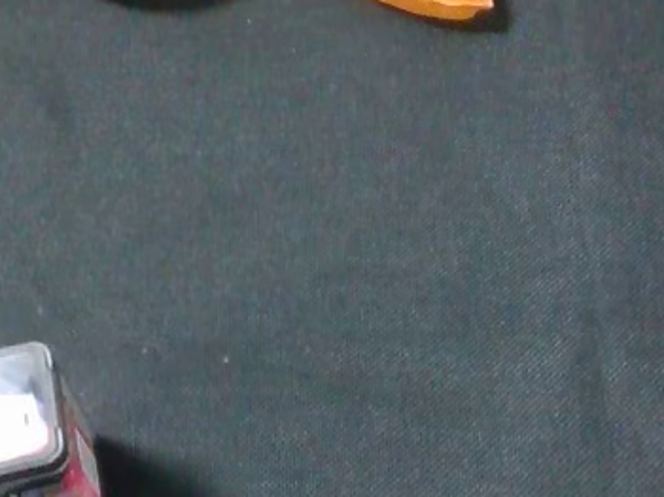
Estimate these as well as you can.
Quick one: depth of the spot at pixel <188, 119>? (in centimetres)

49.3 cm.

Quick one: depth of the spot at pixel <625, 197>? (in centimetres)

47.1 cm.

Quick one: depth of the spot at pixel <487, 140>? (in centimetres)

48.6 cm.

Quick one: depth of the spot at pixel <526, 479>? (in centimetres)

41.0 cm.

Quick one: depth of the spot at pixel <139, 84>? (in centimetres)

50.3 cm.

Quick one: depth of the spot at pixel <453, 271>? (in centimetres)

45.4 cm.

